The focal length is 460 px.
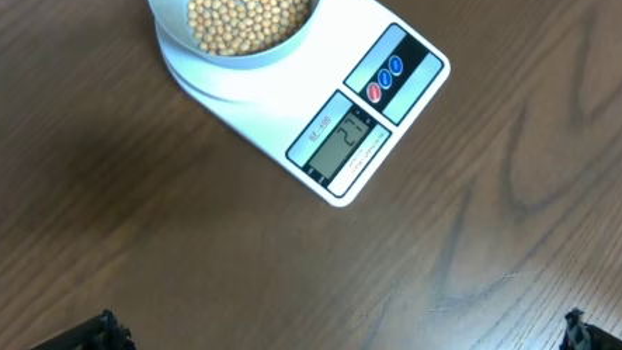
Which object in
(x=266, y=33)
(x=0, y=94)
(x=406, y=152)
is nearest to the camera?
(x=266, y=33)

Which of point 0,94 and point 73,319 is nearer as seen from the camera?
point 73,319

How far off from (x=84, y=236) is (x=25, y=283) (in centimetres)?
5.5

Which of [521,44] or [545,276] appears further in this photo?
[521,44]

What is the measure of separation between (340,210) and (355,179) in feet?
0.097

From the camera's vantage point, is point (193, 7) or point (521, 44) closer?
point (193, 7)

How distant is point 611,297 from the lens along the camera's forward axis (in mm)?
338

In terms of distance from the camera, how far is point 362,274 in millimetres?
352

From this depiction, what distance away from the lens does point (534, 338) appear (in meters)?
0.336

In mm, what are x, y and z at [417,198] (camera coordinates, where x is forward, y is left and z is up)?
(361, -86, -19)

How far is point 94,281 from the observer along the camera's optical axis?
1.184ft

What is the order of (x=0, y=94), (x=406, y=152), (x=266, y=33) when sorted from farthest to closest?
(x=0, y=94), (x=406, y=152), (x=266, y=33)

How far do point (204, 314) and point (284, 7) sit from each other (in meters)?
0.238

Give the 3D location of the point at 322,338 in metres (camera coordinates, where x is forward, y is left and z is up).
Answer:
(0.344, -0.009, -0.124)

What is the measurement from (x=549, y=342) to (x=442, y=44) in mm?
257

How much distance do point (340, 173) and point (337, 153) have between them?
0.015 metres

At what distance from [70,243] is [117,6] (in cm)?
20.3

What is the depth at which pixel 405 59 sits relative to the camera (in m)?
0.365

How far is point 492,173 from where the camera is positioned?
0.363 meters

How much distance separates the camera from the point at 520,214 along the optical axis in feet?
1.165

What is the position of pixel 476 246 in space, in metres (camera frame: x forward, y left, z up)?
(0.352, -0.132, -0.057)

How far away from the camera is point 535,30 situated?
1.267 feet

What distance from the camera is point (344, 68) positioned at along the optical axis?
362 millimetres
